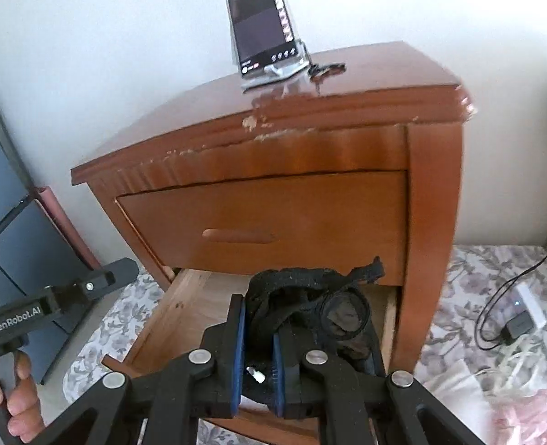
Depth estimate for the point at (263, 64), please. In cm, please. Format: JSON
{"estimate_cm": 26.5}

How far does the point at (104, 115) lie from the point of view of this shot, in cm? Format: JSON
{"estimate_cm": 74.8}

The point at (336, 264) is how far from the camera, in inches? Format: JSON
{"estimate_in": 11.7}

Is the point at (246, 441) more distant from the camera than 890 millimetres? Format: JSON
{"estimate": false}

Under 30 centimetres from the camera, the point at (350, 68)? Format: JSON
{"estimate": true}

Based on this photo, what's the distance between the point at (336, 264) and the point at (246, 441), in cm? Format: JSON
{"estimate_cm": 39.0}

